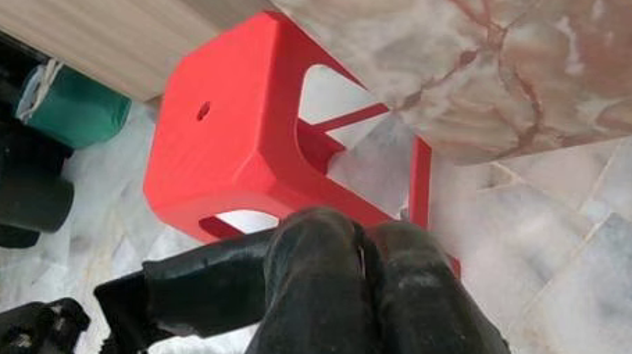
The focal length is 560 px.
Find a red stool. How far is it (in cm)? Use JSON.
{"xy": [234, 149], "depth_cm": 71.7}
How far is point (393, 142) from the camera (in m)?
1.14
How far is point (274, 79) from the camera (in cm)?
73.4
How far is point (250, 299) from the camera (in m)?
0.16
